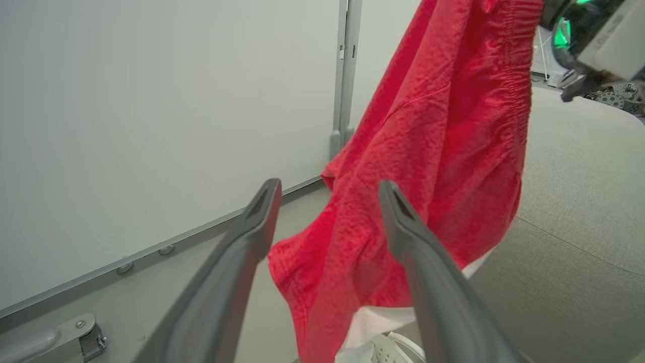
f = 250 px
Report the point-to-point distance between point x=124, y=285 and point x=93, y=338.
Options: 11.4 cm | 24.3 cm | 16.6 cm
16.6 cm
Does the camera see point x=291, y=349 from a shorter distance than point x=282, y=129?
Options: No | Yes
Yes
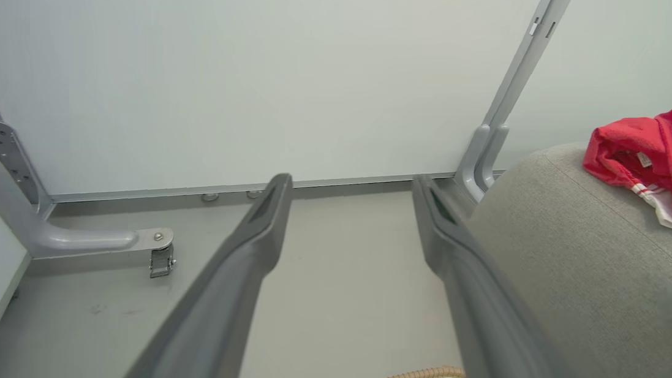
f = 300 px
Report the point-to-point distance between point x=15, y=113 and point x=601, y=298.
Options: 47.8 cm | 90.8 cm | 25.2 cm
90.8 cm
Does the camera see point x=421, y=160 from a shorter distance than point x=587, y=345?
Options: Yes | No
No
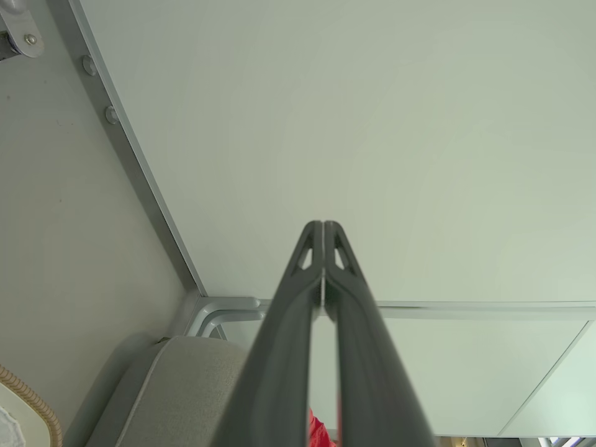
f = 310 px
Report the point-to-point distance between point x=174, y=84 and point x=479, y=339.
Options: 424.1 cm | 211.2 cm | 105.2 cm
105.2 cm
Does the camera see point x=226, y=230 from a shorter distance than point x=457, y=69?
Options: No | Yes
No
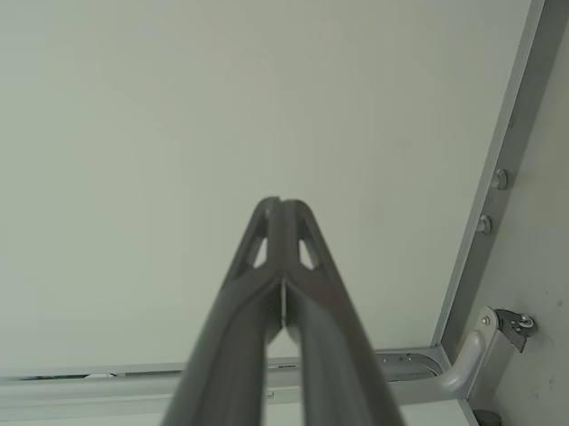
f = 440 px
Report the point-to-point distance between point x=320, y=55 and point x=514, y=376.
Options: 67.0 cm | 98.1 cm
67.0 cm
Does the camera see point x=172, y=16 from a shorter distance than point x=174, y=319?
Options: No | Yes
Yes
